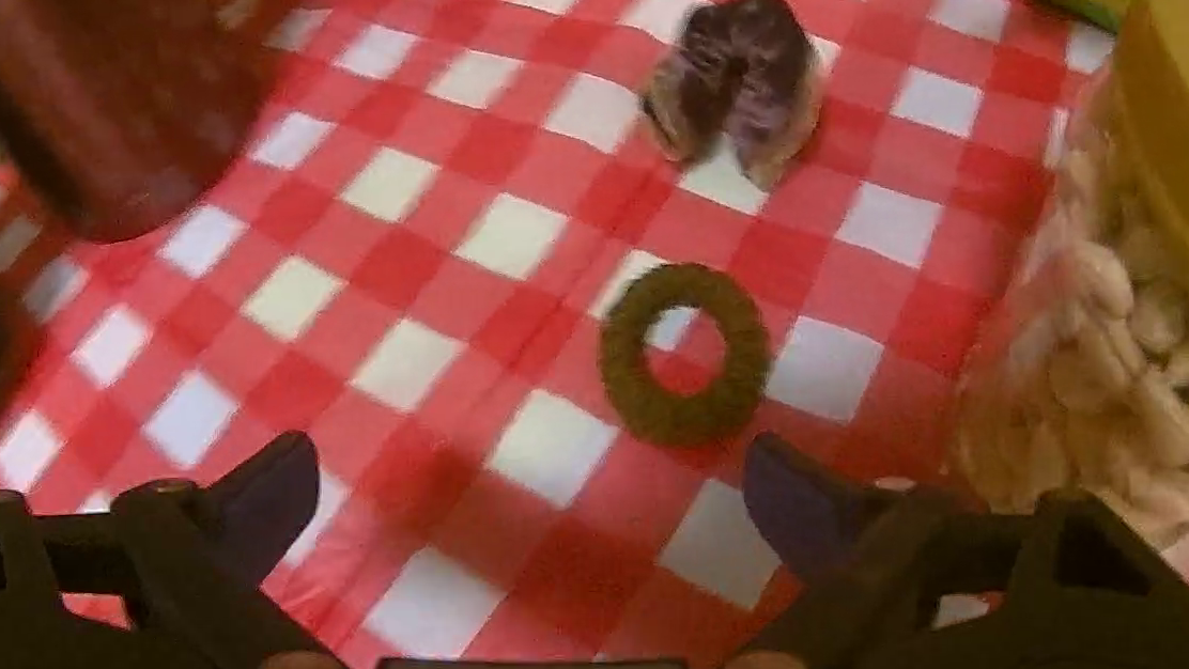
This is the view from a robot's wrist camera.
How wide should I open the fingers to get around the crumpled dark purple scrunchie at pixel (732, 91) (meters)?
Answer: My estimate is 0.052 meters.
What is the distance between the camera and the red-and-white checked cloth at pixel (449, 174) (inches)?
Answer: 11.0 inches from the camera.
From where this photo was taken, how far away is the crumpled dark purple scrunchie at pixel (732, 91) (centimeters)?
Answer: About 24.0 centimeters.
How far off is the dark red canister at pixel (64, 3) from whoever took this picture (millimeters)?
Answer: Around 233 millimeters.
